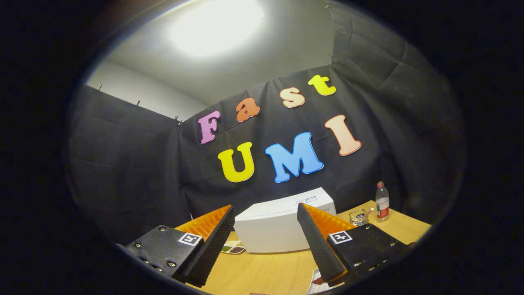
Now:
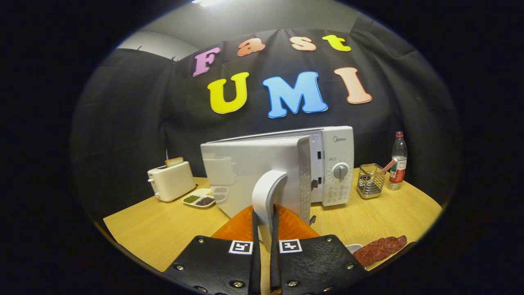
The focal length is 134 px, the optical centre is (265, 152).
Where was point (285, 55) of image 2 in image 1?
[278, 115]
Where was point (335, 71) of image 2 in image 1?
[326, 124]
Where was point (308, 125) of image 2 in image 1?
[309, 187]
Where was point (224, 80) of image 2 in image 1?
[231, 151]
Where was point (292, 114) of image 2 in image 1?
[294, 177]
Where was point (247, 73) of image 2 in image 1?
[250, 143]
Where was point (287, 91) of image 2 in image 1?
[288, 157]
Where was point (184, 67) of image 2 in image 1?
[190, 131]
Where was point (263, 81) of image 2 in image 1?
[265, 150]
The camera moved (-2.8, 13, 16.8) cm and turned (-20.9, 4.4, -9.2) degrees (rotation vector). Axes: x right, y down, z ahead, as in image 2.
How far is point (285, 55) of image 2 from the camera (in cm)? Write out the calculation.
In image 1: (278, 115)
Lens distortion: too large to triangulate
Depth ≈ 67.0 cm
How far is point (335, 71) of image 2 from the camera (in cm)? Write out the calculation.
In image 1: (326, 124)
Lens distortion: too large to triangulate
Depth ≈ 58.7 cm
